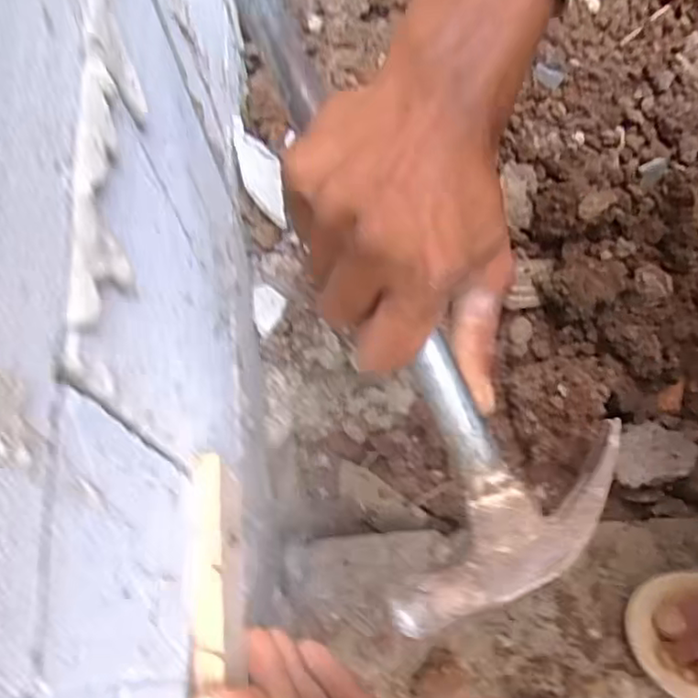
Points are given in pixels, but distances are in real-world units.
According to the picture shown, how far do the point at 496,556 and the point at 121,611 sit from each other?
140 mm

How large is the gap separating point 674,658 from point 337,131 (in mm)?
418

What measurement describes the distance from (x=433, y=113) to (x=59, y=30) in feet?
0.428

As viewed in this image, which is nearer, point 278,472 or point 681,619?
point 681,619

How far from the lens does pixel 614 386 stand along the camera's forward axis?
49.3 cm

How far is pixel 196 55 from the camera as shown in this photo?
43.0 cm

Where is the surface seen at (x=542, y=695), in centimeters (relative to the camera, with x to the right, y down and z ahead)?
(14.4, 25.9, 42.3)

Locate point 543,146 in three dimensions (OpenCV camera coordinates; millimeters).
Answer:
(176, -175, 573)

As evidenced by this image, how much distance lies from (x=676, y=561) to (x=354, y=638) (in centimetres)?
26.6

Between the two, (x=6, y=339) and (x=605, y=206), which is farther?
(x=605, y=206)

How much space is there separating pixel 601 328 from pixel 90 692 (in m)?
0.459

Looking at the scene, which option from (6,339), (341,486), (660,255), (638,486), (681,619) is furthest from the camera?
(341,486)

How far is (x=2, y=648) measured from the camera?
0.145 meters

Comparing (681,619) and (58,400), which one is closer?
(58,400)

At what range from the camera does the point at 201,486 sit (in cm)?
29.6

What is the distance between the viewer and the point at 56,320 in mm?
199

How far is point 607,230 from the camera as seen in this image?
0.544 m

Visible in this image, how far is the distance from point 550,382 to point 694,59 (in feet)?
1.208

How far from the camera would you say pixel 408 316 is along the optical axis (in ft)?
0.811

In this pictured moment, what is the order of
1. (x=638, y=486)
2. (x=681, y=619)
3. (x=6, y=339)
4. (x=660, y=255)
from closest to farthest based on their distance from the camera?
(x=6, y=339) → (x=681, y=619) → (x=638, y=486) → (x=660, y=255)

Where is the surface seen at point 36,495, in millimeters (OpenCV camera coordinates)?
(-81, 40, 169)

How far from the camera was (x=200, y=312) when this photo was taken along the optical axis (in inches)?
14.13

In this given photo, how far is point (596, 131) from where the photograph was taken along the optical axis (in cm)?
58.5
